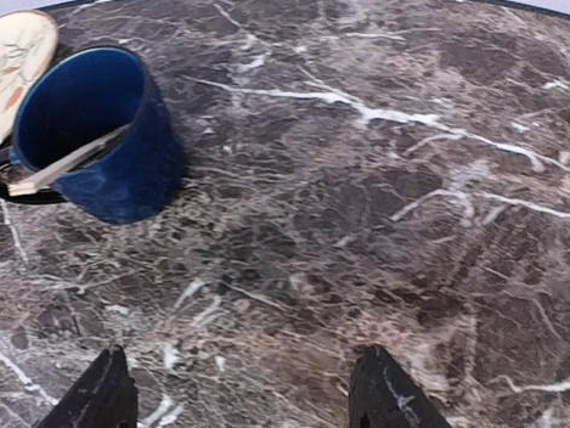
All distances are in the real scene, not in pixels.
The spot at pixel (515,15) and the spot at pixel (553,384) are 316mm apart.
The spot at pixel (83,262) and the spot at pixel (391,370) are 244mm apart.
The spot at pixel (35,68) and the spot at pixel (557,401) are 479mm apart.
The spot at pixel (83,262) sits 257mm from the camera.
